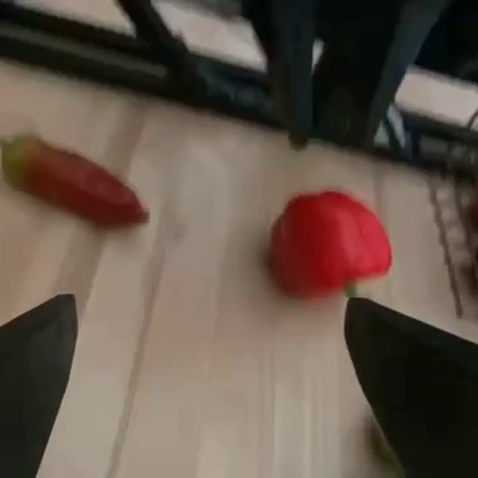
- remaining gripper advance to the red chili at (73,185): 22 cm
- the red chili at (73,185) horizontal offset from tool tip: 9 cm to the left
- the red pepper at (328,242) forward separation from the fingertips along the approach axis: 18 cm
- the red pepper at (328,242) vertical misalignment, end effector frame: 5 cm down
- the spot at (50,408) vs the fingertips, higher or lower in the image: lower
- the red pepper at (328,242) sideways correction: 9 cm to the right
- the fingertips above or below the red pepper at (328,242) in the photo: below
